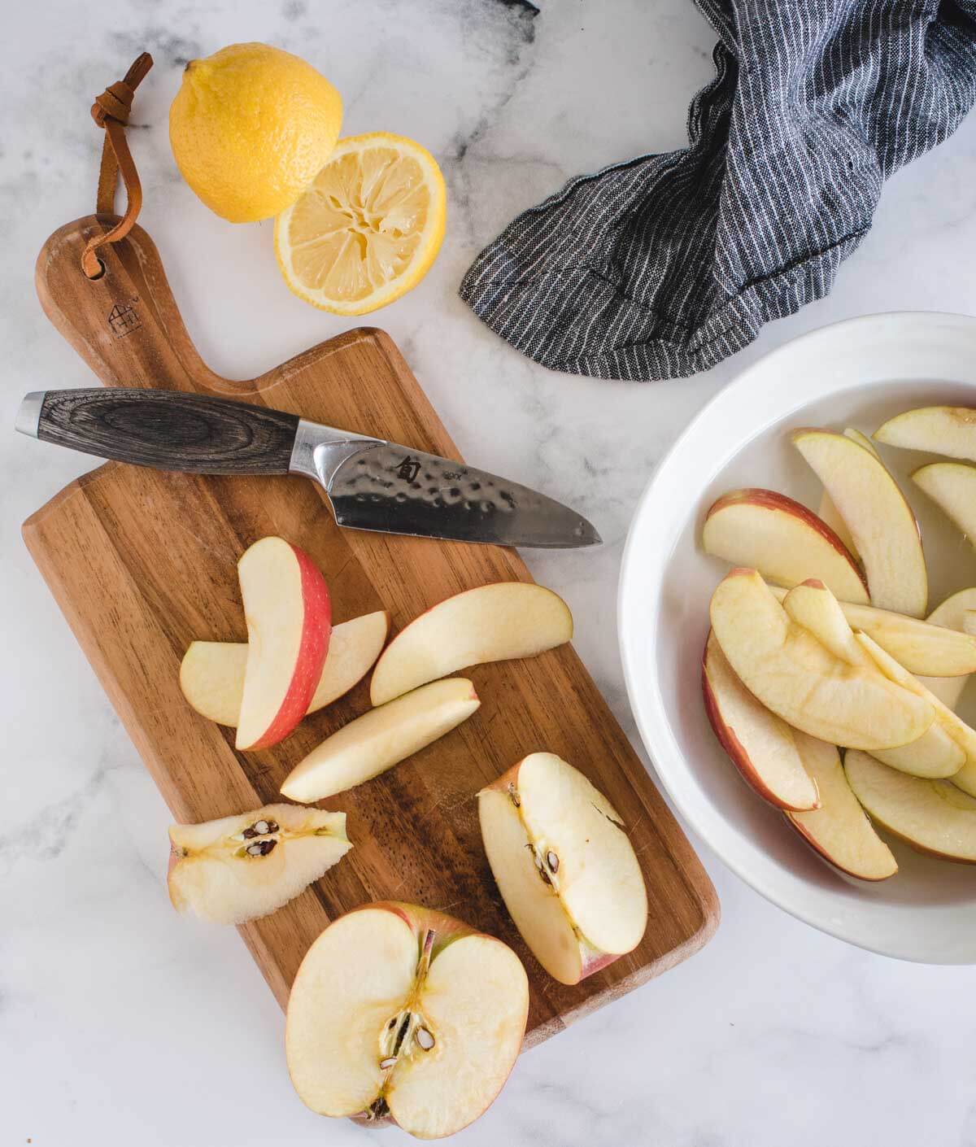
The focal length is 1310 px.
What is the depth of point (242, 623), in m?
0.458
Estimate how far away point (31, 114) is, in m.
0.477
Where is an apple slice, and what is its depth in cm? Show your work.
Pixel: (406, 1020)
Endpoints: (285, 1034), (528, 1006)
Apparent size = sqrt((528 - 285)^2 + (1034 - 1006)^2) = 245 px
True size ≈ 7.8 cm
Depth = focal length * true size / apparent size = 1310 * 7.8 / 245 = 41.7 cm
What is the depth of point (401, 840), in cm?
45.2
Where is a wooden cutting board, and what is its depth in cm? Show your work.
Pixel: (185, 595)
Endpoints: (41, 256), (620, 990)
Apparent size = sqrt((620 - 41)^2 + (990 - 256)^2) = 935 px
True size ≈ 32.5 cm
Depth = focal length * true size / apparent size = 1310 * 32.5 / 935 = 45.5 cm
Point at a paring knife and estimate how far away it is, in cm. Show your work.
Pixel: (305, 451)
Endpoints: (25, 400), (599, 538)
Apparent size = sqrt((599 - 25)^2 + (538 - 400)^2) = 590 px
True size ≈ 20.1 cm
Depth = focal length * true size / apparent size = 1310 * 20.1 / 590 = 44.6 cm
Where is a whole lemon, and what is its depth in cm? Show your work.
Pixel: (252, 128)
Endpoints: (215, 211), (285, 53)
Apparent size = sqrt((285 - 215)^2 + (211 - 53)^2) = 173 px
True size ≈ 5.5 cm
Depth = focal length * true size / apparent size = 1310 * 5.5 / 173 = 41.6 cm
